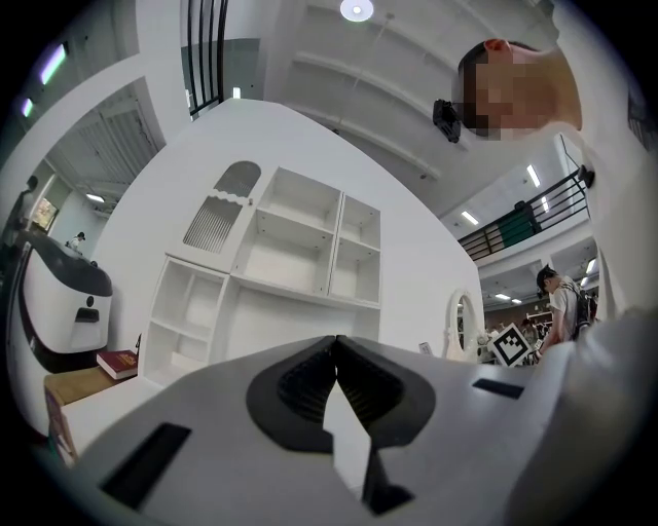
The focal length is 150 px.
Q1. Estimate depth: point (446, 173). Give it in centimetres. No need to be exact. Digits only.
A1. 433

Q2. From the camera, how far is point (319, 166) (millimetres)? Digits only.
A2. 1264

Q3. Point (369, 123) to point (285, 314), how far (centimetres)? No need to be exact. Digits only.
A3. 544

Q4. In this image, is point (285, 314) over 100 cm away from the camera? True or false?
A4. False

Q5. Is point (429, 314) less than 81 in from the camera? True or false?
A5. True

